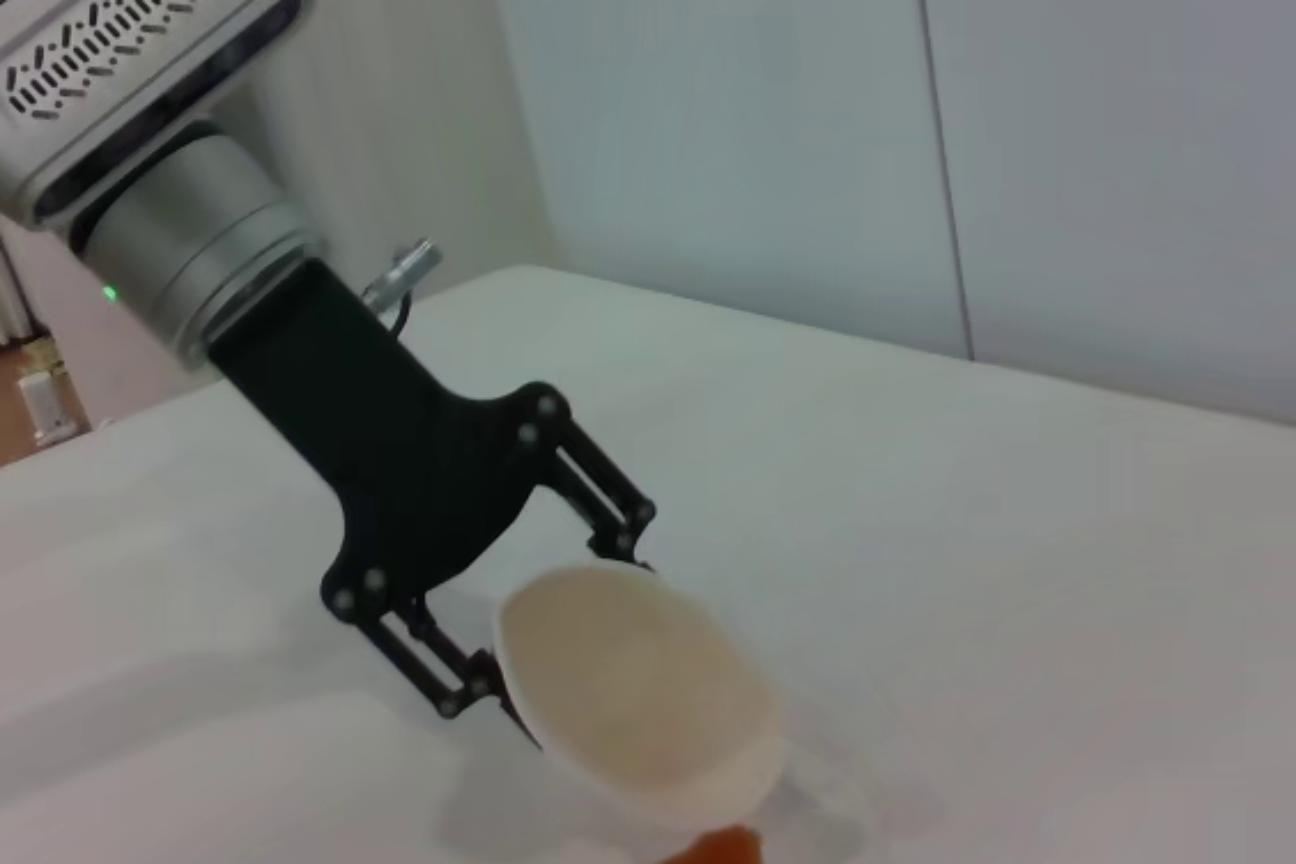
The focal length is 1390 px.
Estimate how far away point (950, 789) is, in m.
0.406
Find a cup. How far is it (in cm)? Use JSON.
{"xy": [642, 688], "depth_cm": 37.3}
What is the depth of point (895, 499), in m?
0.570
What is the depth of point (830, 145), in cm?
72.0
